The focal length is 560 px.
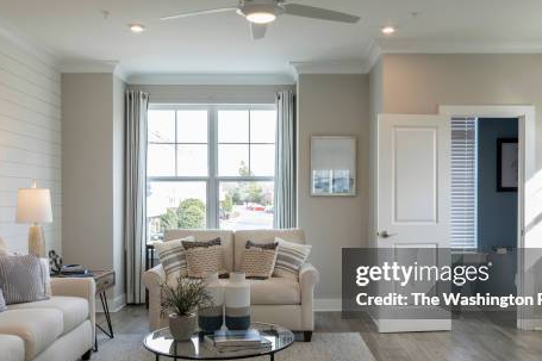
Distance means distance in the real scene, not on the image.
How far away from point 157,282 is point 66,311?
1.08m

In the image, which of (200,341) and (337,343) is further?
(337,343)

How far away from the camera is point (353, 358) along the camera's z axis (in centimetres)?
433

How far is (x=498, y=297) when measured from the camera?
6751mm

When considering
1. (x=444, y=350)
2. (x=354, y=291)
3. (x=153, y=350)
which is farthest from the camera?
(x=354, y=291)

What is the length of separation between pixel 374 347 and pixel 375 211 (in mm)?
1449

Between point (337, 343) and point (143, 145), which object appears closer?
point (337, 343)

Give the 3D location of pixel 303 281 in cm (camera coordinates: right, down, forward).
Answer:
(28, 89, 489)

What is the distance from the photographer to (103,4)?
4.37 meters

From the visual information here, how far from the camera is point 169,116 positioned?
22.5ft

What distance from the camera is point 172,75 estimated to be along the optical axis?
674cm

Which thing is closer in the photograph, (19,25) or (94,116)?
(19,25)

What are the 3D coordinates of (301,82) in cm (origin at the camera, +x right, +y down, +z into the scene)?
(35, -110, 635)

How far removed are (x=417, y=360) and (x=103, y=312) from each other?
3.53 metres

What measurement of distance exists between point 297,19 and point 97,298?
141 inches

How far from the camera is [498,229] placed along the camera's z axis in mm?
7008

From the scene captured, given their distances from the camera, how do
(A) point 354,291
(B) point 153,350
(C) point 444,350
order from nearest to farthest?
(B) point 153,350 < (C) point 444,350 < (A) point 354,291

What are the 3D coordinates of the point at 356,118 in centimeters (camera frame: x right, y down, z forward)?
(96, -69, 631)

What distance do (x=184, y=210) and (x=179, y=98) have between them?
1352 mm

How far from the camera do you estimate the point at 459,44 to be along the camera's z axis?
5.34 meters

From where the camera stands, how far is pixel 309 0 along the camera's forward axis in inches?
169

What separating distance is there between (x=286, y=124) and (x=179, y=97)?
1343 millimetres

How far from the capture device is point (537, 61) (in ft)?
17.7
